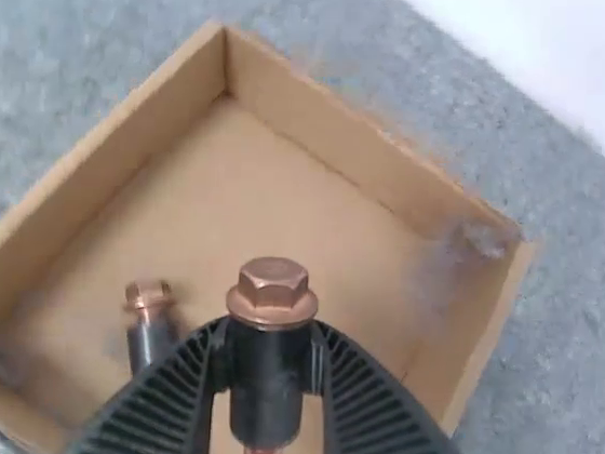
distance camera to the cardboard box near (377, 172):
21 cm
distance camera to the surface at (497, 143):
26 cm
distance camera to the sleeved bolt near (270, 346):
11 cm
